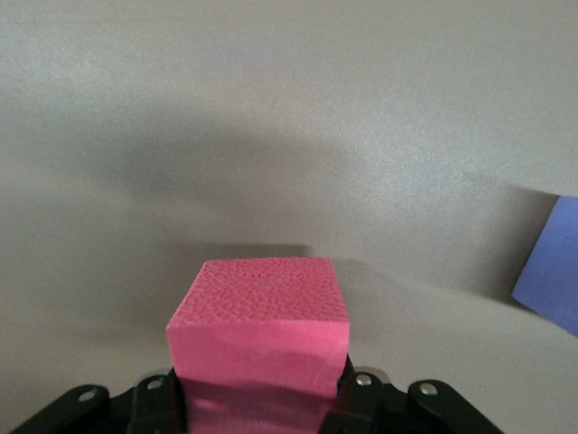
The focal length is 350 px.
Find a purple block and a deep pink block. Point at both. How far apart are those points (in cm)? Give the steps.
Purple block: pixel (546, 287), depth ≈ 17.3 cm
Deep pink block: pixel (257, 332), depth ≈ 10.6 cm
Gap in the image plane ≈ 13.8 cm
Depth gap = 17.3 − 10.6 = 6.7 cm
Total distance = √(gap in the image plane² + depth gap²) = √(13.8² + 6.7²) = 15.3 cm
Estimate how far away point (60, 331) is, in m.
0.205
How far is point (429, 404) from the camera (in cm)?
10.0
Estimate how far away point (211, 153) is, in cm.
18.5
